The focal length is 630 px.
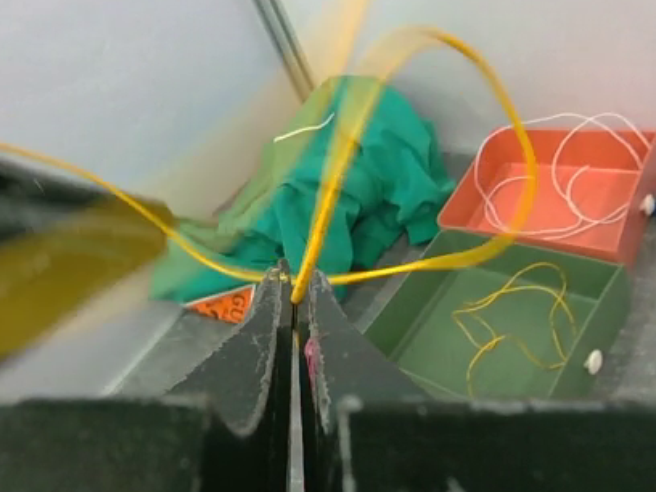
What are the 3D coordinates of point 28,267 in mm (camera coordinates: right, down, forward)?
(-107, 8, 221)

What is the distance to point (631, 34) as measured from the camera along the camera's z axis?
65.3 centimetres

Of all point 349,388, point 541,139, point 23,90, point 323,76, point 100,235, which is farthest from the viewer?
point 323,76

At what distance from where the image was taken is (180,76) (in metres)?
0.869

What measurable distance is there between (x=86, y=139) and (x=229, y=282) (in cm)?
26.0

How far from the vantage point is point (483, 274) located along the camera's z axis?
0.716 meters

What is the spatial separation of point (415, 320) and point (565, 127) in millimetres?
317

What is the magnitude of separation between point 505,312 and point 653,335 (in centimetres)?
13.8

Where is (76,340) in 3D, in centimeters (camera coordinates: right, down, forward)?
(-33.2, 12.3, 82.7)

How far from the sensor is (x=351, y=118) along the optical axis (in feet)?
2.648

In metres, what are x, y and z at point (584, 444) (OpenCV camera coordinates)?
(0.013, 0.010, 0.033)

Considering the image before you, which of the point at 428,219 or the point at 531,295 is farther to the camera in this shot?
the point at 428,219

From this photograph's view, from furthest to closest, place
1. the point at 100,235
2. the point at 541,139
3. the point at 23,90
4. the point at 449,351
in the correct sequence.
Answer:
1. the point at 541,139
2. the point at 23,90
3. the point at 449,351
4. the point at 100,235

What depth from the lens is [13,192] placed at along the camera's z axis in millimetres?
239

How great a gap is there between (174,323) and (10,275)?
2.156 feet

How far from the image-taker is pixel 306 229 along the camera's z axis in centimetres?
70.0

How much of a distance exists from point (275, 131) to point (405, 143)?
32.5 cm

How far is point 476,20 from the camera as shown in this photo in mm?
750

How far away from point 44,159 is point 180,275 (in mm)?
223

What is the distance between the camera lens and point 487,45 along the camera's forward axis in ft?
2.520

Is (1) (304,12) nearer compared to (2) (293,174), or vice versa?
(2) (293,174)

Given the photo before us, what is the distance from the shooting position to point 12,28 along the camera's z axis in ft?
2.271
